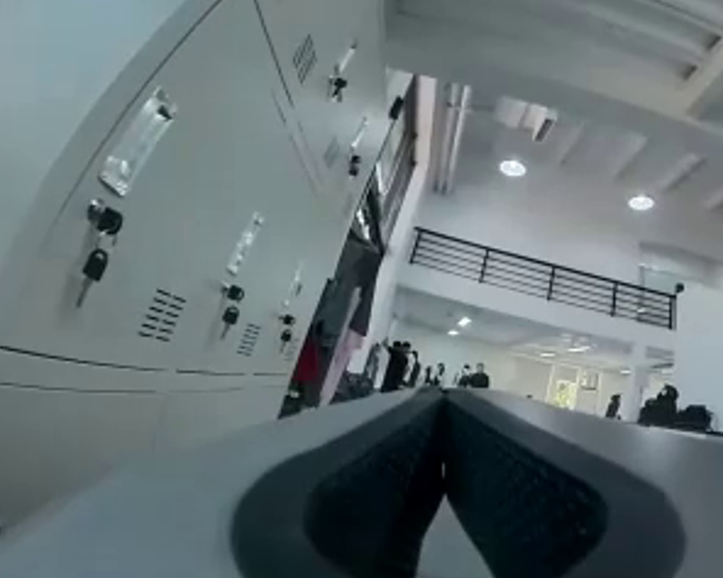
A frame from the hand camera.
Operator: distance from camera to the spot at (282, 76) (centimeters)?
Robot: I'd say 50.0 centimeters.
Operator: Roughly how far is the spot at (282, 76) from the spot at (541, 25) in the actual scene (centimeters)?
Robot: Roughly 181.4 centimeters in a straight line.
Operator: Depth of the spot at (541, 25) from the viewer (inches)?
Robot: 58.6 inches from the camera.
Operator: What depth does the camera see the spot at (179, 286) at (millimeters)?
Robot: I'd estimate 471 millimeters.
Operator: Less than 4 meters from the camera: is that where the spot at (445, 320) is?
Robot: Nope
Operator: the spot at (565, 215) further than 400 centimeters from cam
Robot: Yep
